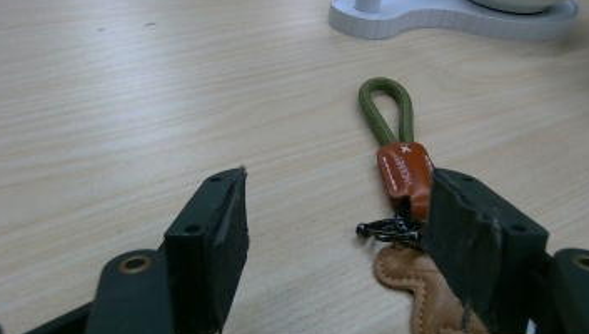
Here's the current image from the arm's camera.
(1) How do point (337, 50) and the green-loop keychain at (389, 114) compare, which is closer to the camera?
Solution: The green-loop keychain at (389, 114).
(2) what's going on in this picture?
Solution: a black two-fingered gripper is reaching over a light wood-grain table toward a keychain with a braided cord loop and leather pieces, with part of a pale object at the top edge.
(3) Give the depth of point (172, 192) relative to the camera. A rough figure will do.
Solution: Approx. 0.15 metres.
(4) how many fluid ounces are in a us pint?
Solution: there are 16 us fluid ounces in a us pint.
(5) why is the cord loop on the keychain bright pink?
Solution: it isn't pink, the cord loop is green.
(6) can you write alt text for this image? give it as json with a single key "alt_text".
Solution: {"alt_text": "a robot gripper's black fingers near a leather keychain on a pale wooden tabletop"}
(7) Camera-to-point (292, 304) range? A rough figure will do.
Solution: Approx. 0.12 metres.
